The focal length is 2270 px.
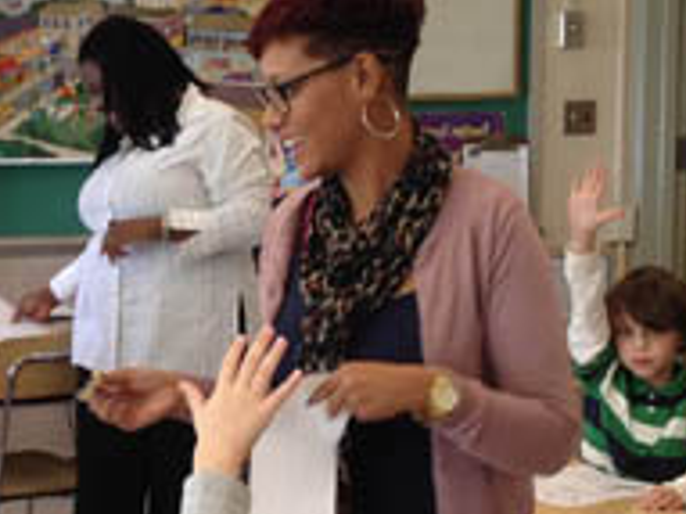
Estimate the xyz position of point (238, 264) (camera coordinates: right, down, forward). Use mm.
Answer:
(-230, 16, 5017)

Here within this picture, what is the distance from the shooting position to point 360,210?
2570 mm

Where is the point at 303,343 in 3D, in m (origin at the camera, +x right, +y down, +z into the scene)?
(-0.04, 0.10, 2.53)

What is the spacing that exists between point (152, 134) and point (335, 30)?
248cm

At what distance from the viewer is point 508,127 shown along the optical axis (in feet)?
25.0

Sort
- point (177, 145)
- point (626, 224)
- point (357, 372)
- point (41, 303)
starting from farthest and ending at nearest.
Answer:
point (626, 224) → point (41, 303) → point (177, 145) → point (357, 372)

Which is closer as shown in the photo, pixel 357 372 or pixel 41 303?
pixel 357 372

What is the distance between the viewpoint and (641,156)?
756 cm

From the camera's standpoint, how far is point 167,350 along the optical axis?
4.96 metres

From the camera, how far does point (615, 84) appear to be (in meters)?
7.67

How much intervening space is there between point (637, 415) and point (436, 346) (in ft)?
6.82

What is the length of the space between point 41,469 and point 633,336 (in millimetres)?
1895

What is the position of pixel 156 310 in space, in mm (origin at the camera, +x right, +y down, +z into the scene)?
(-408, 118, 4965)

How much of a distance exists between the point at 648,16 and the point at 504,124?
22.5 inches

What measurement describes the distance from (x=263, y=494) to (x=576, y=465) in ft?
7.55

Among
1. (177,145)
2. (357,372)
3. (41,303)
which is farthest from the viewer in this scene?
(41,303)

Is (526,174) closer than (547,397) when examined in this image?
No

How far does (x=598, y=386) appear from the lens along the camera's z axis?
14.9 feet

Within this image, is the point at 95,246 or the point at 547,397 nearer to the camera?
the point at 547,397

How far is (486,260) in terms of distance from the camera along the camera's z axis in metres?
2.51

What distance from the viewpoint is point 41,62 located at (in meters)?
7.07

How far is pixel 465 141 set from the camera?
24.8 ft

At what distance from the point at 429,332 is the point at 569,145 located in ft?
17.2
